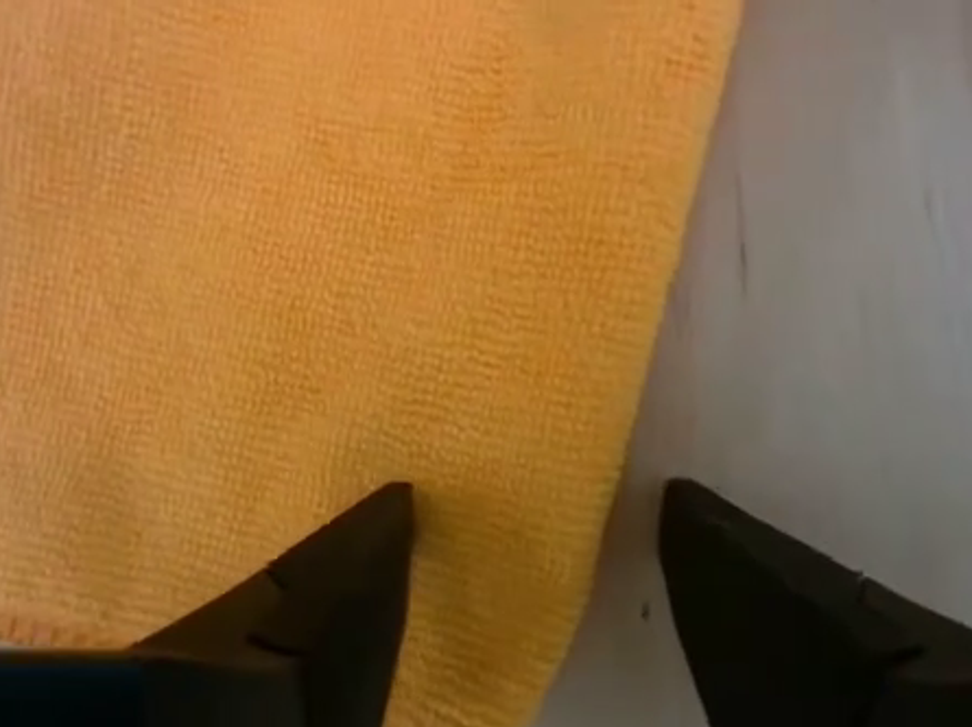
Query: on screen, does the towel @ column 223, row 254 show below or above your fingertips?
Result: above
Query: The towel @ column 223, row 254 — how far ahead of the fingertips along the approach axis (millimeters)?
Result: about 10 mm
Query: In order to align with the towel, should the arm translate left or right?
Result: left
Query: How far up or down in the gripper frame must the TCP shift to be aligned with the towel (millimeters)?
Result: 40 mm up
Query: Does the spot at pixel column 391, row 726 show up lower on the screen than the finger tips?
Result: yes
